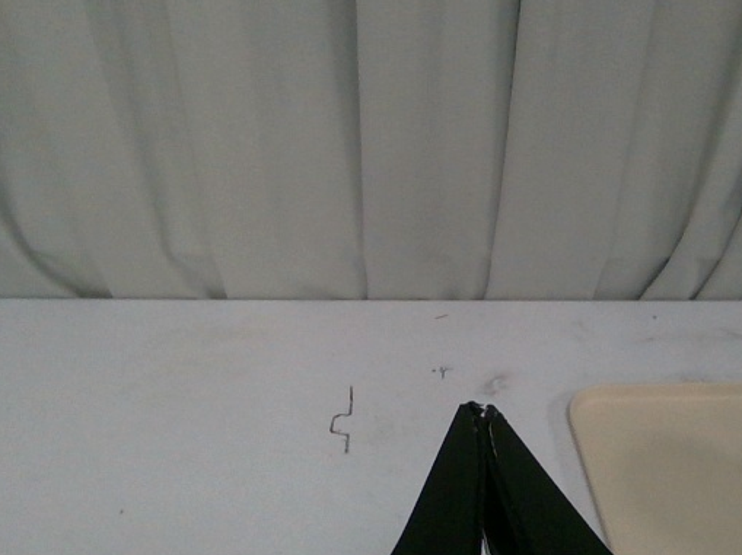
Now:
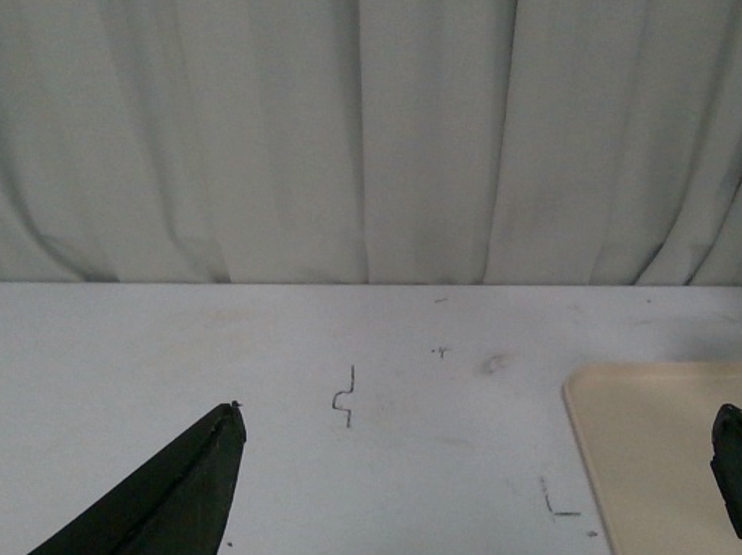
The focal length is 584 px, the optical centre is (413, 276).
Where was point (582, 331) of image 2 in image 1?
[587, 348]
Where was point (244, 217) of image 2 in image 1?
[239, 233]
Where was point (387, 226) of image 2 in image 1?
[386, 241]
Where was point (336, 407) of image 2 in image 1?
[333, 430]
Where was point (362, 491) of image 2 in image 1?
[360, 522]
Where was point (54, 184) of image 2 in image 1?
[44, 199]
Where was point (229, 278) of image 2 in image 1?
[225, 294]
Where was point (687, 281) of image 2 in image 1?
[693, 296]
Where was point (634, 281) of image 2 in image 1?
[640, 296]
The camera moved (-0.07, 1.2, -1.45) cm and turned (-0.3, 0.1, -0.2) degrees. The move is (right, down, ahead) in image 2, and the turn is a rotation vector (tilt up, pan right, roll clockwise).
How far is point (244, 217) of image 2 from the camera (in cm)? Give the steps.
Same point in image 1: (239, 233)
Lens distortion: small
With the camera's turn undone = (239, 233) rotated by (0.3, -0.1, 0.2) degrees = (238, 229)
Parallax in y = 229 − 217 = 12 px
Pixels from centre = 229 − 276 = -47 px
Depth = (focal length × move down − pixels from centre × move ahead) ÷ parallax = (584 × 1.2 − (-47) × (-1.45)) ÷ 12 = (700.8 − 68.15) ÷ 12 = 632.65 ÷ 12 = 52.7 cm
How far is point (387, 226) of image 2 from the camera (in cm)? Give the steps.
Same point in image 1: (386, 241)
Lens distortion: small
With the camera's turn undone = (386, 241) rotated by (0.3, -0.1, 0.2) degrees = (385, 238)
Parallax in y = 238 − 226 = 12 px
Pixels from centre = 238 − 276 = -38 px
Depth = (focal length × move down − pixels from centre × move ahead) ÷ parallax = (584 × 1.2 − (-38) × (-1.45)) ÷ 12 = (700.8 − 55.1) ÷ 12 = 645.7 ÷ 12 = 53.8 cm
